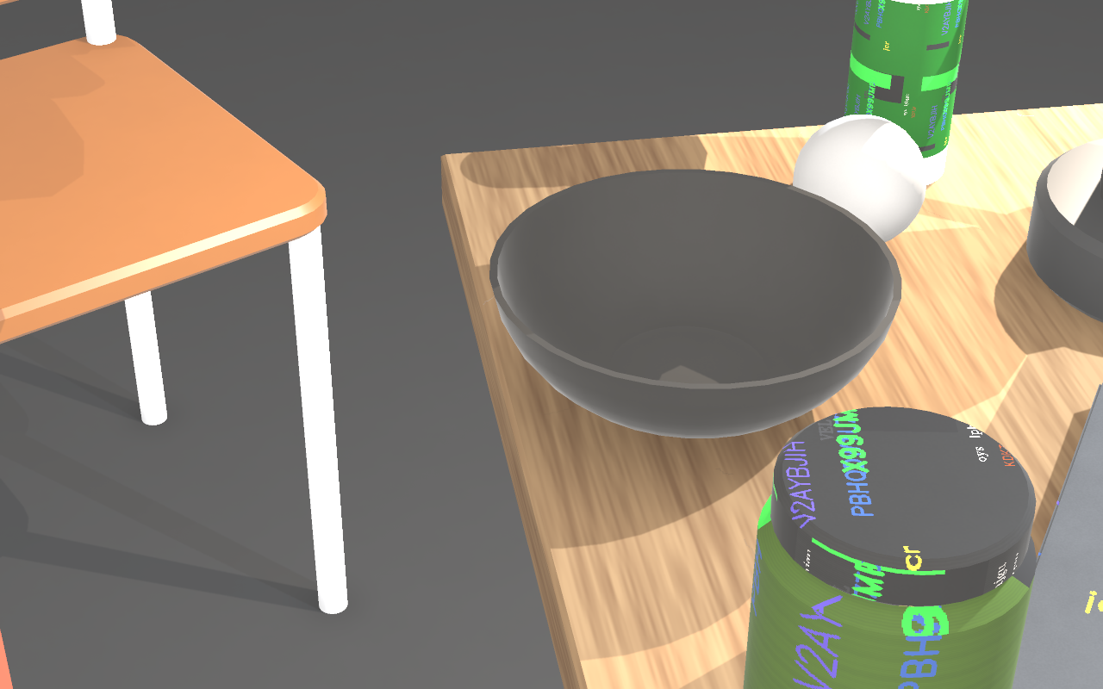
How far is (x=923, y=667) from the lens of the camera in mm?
454

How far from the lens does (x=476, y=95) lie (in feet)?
9.032

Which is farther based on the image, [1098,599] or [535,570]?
[535,570]

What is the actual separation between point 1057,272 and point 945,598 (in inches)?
14.28

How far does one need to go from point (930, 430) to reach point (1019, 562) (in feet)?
0.141

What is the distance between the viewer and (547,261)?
75.1cm

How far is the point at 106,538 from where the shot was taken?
1.928 meters

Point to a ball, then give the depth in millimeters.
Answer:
(865, 171), 781 millimeters

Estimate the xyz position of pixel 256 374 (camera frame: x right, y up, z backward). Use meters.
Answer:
(-0.339, -0.034, -2.169)

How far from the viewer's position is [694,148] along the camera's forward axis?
89.2 cm

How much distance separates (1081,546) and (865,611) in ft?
0.700

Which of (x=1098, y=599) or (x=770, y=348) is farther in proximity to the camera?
(x=770, y=348)

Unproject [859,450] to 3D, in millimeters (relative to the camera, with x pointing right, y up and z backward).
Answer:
(78, -27, -475)

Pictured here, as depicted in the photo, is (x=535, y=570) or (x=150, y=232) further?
(x=150, y=232)

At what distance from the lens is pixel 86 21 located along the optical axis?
1817 millimetres

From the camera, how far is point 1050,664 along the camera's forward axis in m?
0.590

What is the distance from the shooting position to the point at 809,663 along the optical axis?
0.465 metres

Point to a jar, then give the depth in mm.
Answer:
(891, 557), 441 mm

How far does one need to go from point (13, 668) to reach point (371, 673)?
1.105 feet
